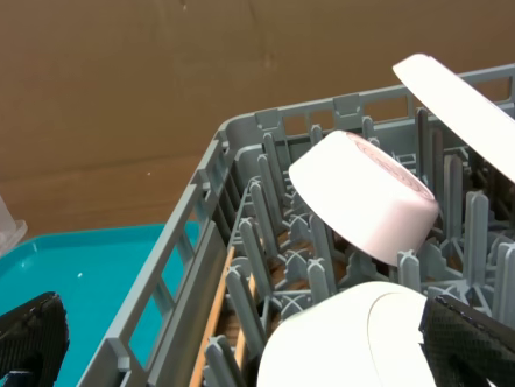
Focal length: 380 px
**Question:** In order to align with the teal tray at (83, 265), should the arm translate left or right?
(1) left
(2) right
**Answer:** (1) left

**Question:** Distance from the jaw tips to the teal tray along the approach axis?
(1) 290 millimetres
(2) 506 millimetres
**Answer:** (1) 290 millimetres

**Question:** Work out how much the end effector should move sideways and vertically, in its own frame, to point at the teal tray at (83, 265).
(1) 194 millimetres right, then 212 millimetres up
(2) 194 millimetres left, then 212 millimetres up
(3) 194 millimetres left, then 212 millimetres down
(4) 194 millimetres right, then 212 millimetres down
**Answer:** (3) 194 millimetres left, then 212 millimetres down

